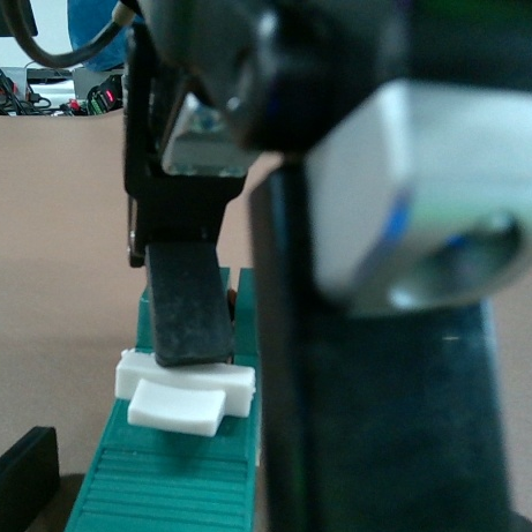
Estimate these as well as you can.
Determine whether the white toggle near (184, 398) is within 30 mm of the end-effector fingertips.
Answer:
no
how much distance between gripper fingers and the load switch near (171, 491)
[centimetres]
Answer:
5.5 cm
